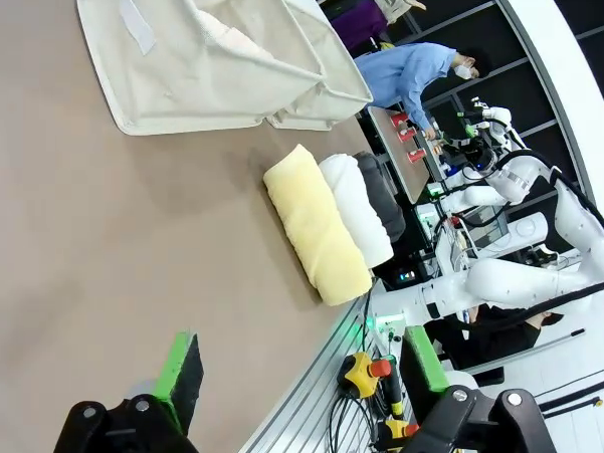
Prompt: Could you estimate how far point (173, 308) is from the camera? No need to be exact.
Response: Point (173, 308) sits about 30 centimetres away.

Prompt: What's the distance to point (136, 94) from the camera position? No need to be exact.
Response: I'd say 31 centimetres.

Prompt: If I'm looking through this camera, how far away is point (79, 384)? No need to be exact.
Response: 21 centimetres, roughly.

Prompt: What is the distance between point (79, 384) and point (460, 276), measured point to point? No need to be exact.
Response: My estimate is 91 centimetres.

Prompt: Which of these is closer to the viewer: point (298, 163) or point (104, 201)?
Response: Point (104, 201) is closest.

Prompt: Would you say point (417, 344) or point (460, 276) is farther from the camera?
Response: That's point (460, 276).

